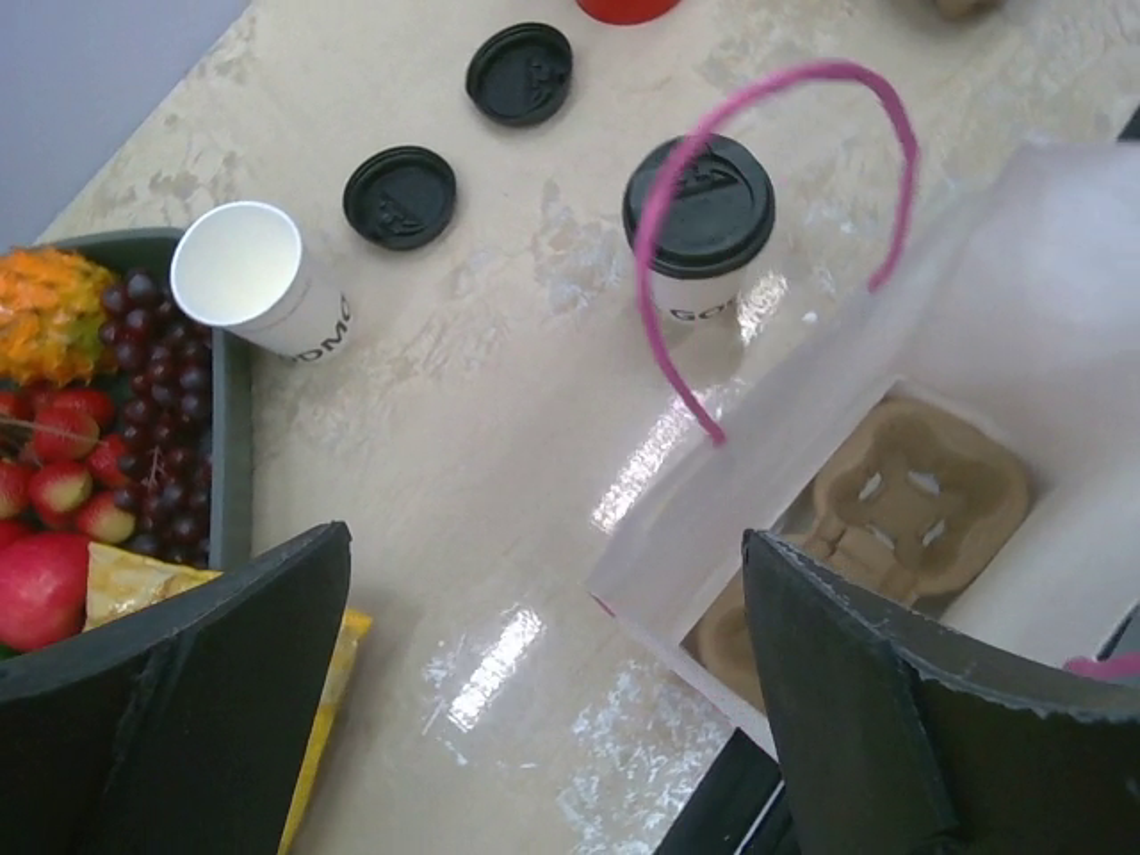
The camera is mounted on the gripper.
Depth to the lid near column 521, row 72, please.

The lid near column 521, row 72 sits about 574 mm away.

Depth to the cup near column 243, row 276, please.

The cup near column 243, row 276 sits about 443 mm away.

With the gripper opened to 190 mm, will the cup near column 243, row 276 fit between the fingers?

Yes

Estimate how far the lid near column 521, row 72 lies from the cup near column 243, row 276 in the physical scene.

Best guess: 292 mm.

